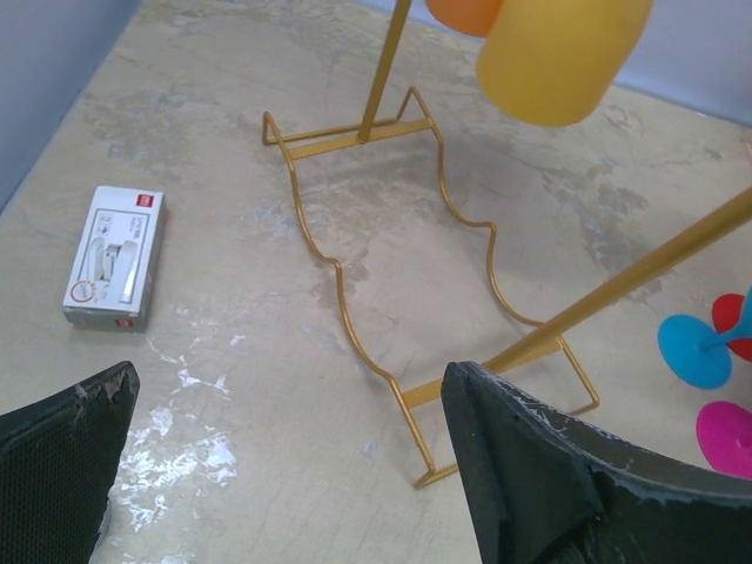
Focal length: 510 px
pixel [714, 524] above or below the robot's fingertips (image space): Below
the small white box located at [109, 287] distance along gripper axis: 16.7 centimeters
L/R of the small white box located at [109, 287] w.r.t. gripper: Left
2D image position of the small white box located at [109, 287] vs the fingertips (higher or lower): Higher
